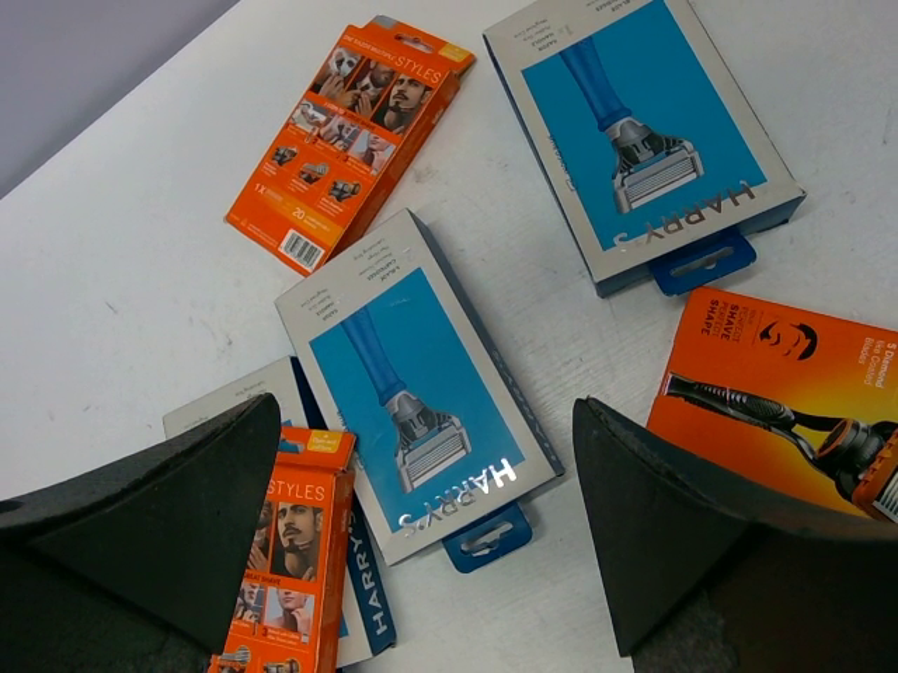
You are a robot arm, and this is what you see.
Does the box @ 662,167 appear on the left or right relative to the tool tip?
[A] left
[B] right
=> B
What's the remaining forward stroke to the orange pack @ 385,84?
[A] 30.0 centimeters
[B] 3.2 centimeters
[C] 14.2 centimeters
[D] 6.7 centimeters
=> A
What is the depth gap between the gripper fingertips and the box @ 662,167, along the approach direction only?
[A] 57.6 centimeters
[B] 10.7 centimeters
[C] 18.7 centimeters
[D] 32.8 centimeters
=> C
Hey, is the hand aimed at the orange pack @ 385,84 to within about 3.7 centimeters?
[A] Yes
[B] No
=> B
